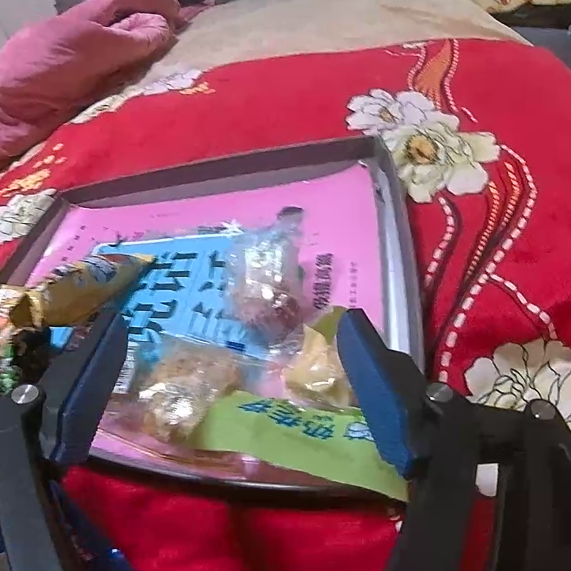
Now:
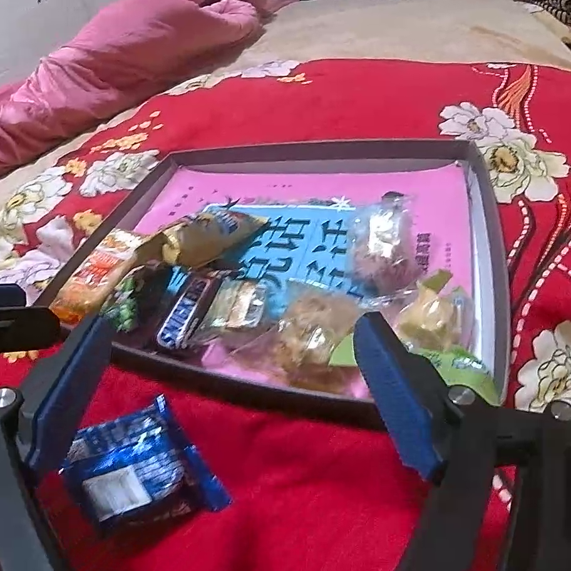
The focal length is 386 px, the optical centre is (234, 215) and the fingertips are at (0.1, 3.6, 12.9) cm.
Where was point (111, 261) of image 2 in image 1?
[1, 321]
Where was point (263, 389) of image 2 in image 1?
[135, 466]
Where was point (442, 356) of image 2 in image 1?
[337, 419]
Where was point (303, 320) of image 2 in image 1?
[169, 387]
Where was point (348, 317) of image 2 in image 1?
[225, 376]
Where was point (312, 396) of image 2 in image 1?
[185, 472]
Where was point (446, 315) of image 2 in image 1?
[338, 369]
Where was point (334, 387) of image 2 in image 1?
[206, 462]
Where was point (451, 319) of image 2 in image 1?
[343, 375]
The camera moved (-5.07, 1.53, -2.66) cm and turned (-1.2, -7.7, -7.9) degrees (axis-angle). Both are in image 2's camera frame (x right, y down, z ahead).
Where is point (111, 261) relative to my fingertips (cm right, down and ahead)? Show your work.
Same point in image 1: (1, 321)
Lens distortion: too large to triangulate
Depth ≈ 28.1 cm
Right of the camera ≈ -9.3 cm
Down from the camera ≈ 3.5 cm
Offset = (right, down, depth) - fingertips = (-9.3, 3.5, 28.1) - (0.1, 3.6, 12.9) = (-9.4, -0.1, 15.2) cm
Between the fingers? no
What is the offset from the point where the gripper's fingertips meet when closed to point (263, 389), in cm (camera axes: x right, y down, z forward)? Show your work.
Same point in image 1: (135, 466)
Lens distortion: too large to triangulate
Depth ≈ 16.2 cm
Right of the camera ≈ 1.3 cm
Down from the camera ≈ 7.9 cm
Offset = (right, down, depth) - fingertips = (1.3, 7.9, 16.2) - (0.1, 3.6, 12.9) = (1.2, 4.3, 3.3) cm
Between the fingers? no
